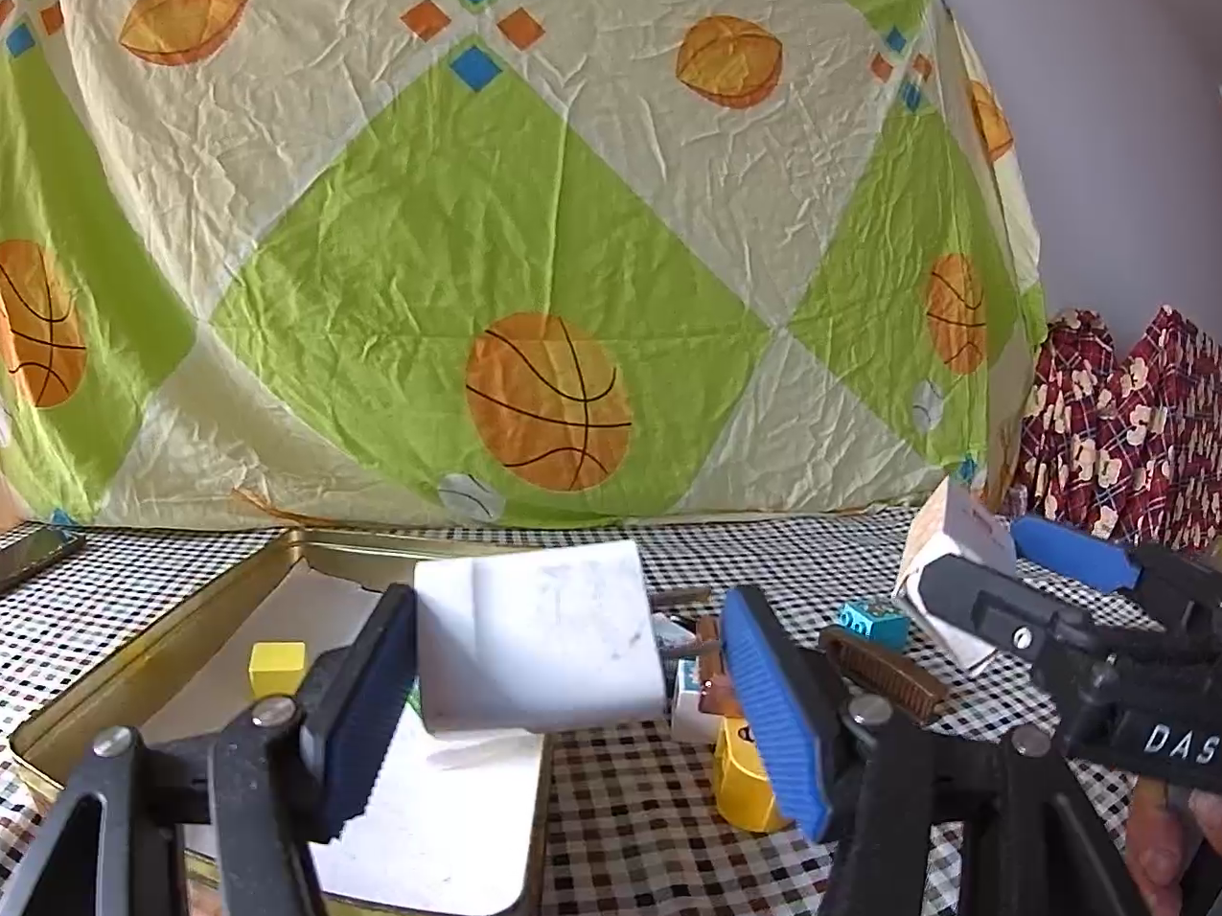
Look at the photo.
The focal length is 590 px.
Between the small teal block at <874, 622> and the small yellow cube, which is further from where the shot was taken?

small teal block

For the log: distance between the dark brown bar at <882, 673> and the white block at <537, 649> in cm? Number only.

27.3

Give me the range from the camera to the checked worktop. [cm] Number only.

17.0

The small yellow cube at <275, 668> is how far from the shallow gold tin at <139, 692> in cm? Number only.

7.3

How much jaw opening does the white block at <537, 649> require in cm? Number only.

4.5

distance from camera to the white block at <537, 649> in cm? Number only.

10.6

